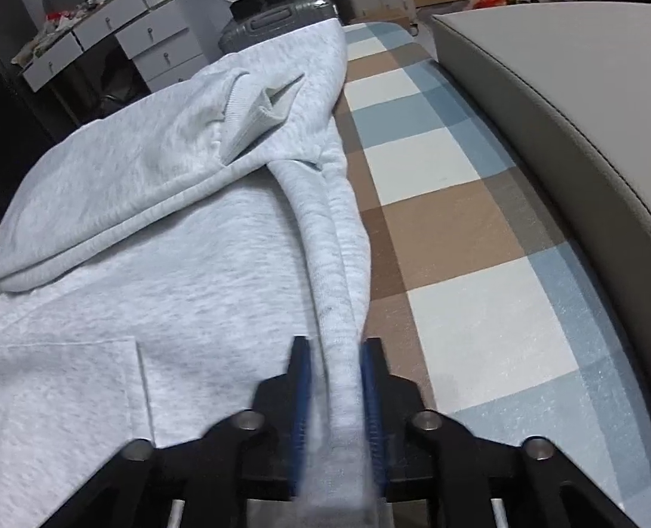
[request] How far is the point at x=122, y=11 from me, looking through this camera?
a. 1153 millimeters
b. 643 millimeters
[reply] a
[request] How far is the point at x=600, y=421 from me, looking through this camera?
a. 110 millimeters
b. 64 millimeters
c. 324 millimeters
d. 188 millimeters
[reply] a
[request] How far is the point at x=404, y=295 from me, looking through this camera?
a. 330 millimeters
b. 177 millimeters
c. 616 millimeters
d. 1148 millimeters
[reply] b
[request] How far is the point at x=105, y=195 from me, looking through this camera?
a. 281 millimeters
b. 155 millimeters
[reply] a
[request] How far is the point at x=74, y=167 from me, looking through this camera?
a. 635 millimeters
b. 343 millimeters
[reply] b
